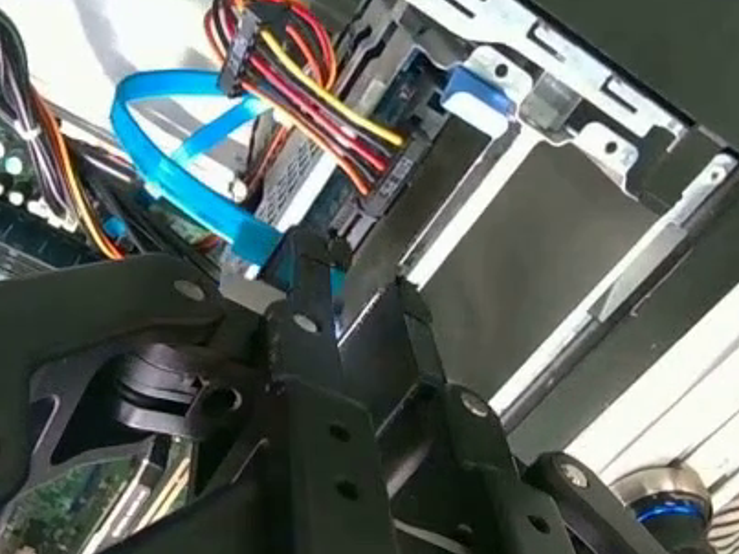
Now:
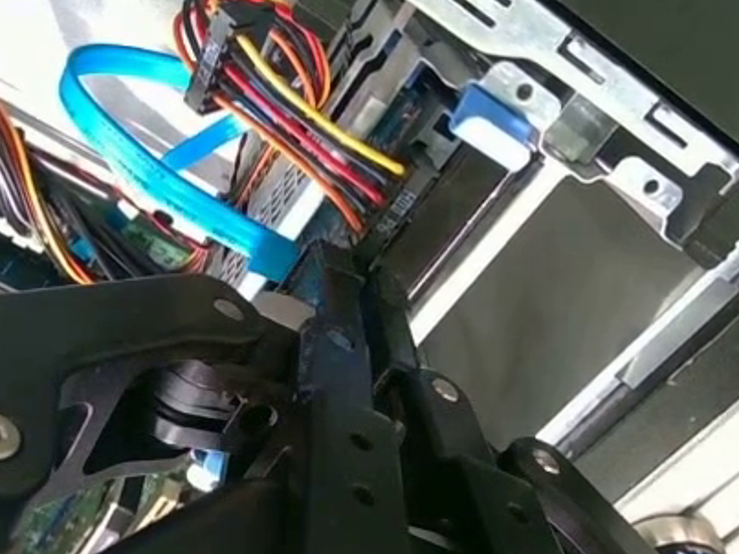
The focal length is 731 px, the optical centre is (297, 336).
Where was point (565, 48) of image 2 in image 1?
[533, 34]
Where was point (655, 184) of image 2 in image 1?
[614, 145]
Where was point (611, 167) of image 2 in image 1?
[577, 132]
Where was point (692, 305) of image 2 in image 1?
[649, 247]
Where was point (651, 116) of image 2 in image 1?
[606, 87]
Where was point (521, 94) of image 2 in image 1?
[499, 72]
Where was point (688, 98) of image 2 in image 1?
[634, 71]
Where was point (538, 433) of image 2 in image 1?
[524, 365]
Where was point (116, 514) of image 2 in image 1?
[148, 469]
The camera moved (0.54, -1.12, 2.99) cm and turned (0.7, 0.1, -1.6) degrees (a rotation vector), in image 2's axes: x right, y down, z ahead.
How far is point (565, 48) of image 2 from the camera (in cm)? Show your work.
Match in image 1: (533, 34)
Lens distortion: small
Corrected for the turn = (533, 34) rotated by (-0.7, -0.1, 1.6) degrees = (539, 51)
Shift in x = 539 - 565 = -26 px
Pixels from centre = 539 - 297 = 242 px
Depth = (focal length * move right - pixels from centre * move ahead) / shift = (731 * 0.54 - 242 * 2.99) / (-26) = (394.74 - 723.58) / (-26) = -328.84 / (-26) = 12.6 cm
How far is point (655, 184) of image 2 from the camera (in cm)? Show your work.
Match in image 1: (614, 145)
Lens distortion: small
Corrected for the turn = (614, 145) rotated by (-0.7, -0.1, 1.6) degrees = (617, 164)
Shift in x = 617 - 655 = -38 px
Pixels from centre = 617 - 297 = 320 px
Depth = (focal length * move right - pixels from centre * move ahead) / shift = (731 * 0.54 - 320 * 2.99) / (-38) = (394.74 - 956.8) / (-38) = -562.06 / (-38) = 14.8 cm
